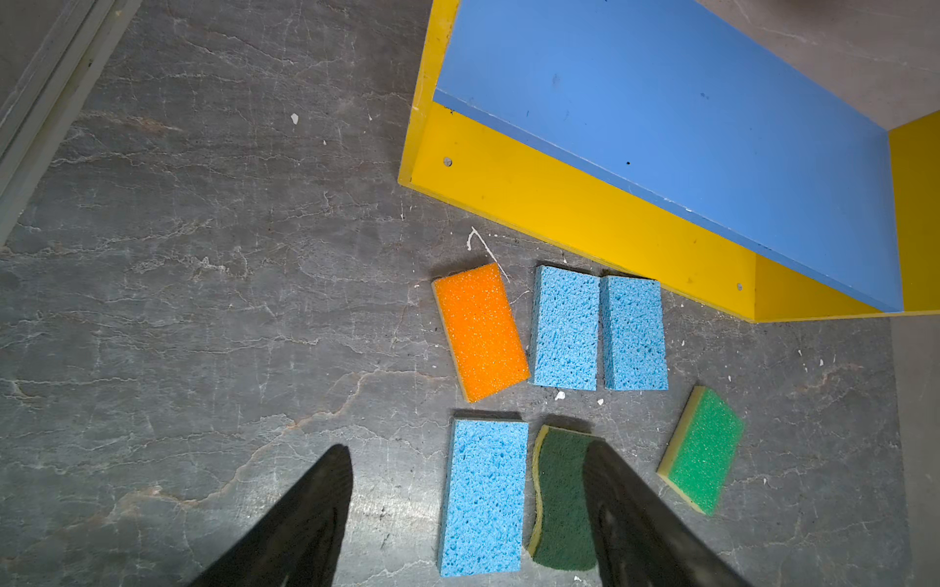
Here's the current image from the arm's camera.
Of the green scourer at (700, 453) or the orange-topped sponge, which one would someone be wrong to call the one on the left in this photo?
The green scourer

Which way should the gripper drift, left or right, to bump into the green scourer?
Right

